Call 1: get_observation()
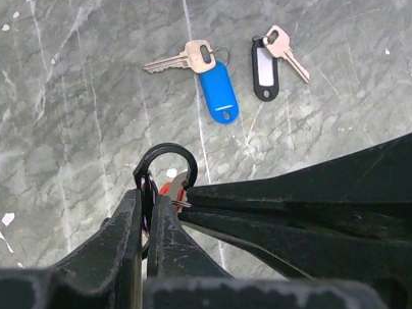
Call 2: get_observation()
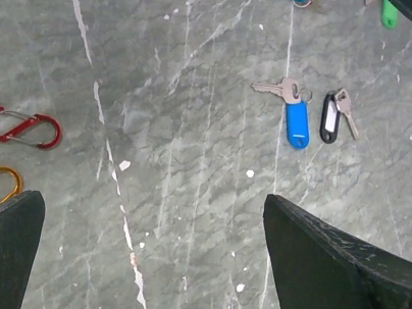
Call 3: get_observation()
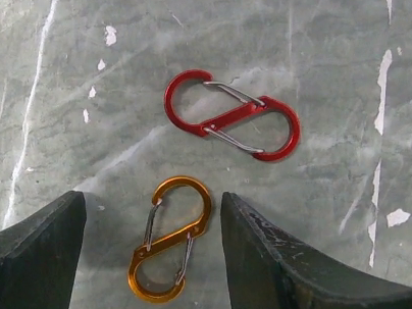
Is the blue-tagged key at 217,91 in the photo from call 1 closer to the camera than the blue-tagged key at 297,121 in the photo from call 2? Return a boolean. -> true
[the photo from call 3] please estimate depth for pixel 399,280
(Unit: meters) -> 0.164m
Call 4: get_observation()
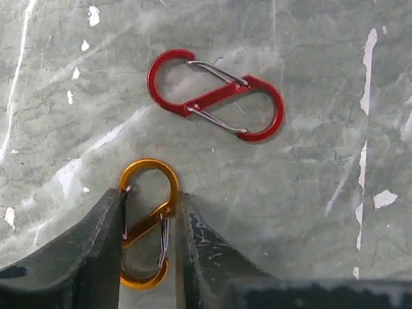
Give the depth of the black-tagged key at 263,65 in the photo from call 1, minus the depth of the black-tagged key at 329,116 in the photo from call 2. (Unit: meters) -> -0.084m
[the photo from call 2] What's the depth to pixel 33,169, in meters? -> 0.255m
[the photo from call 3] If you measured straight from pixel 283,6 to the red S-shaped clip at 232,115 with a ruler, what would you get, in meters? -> 0.044m
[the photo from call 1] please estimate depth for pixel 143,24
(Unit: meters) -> 0.278m
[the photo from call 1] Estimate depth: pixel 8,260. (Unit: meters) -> 0.241m
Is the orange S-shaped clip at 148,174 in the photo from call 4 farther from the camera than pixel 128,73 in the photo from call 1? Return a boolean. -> false
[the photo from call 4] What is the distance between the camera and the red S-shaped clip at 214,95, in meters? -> 0.146m
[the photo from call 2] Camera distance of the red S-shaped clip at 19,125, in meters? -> 0.248m
